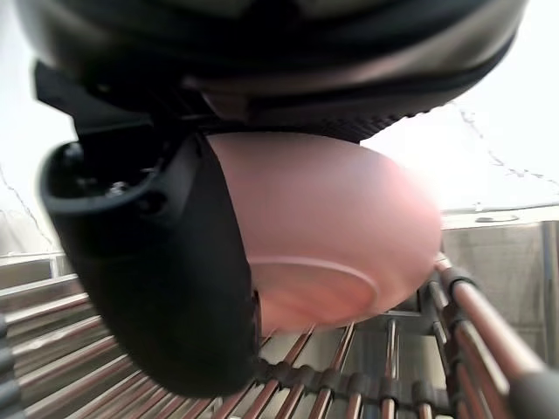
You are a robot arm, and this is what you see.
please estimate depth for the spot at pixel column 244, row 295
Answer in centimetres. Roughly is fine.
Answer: approximately 7 centimetres
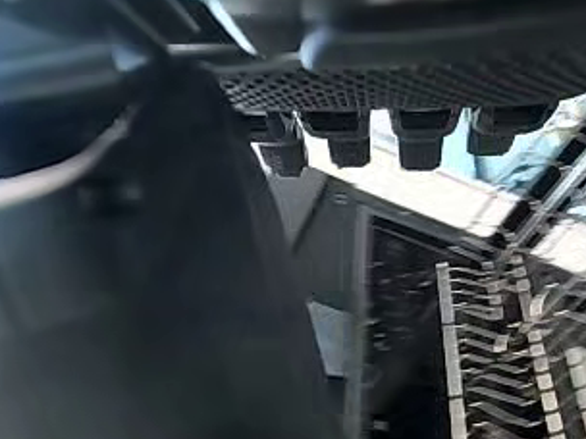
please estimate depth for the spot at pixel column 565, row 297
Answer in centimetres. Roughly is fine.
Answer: approximately 63 centimetres
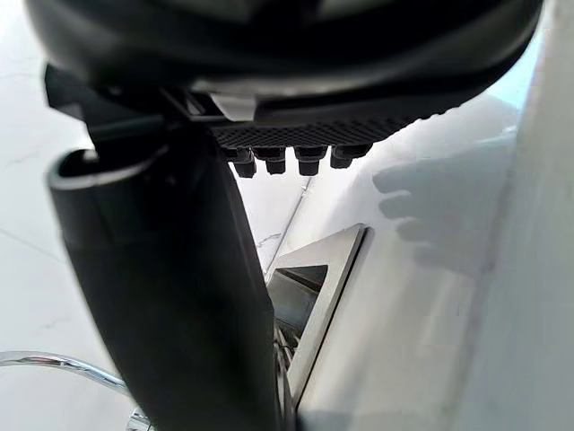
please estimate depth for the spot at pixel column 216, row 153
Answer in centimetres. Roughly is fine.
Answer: approximately 6 centimetres
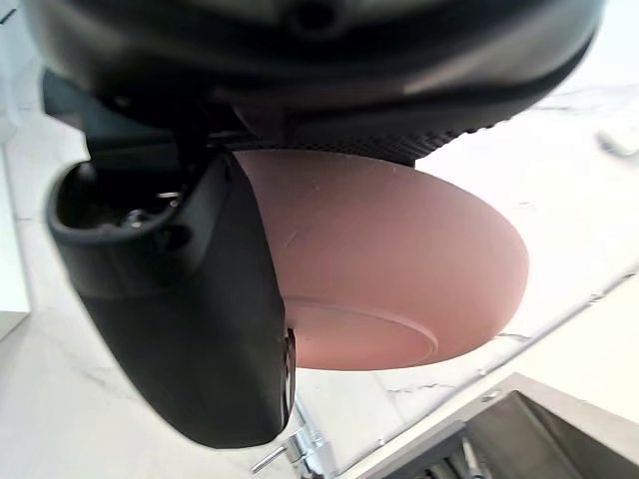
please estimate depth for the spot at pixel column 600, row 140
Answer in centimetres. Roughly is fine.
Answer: approximately 52 centimetres
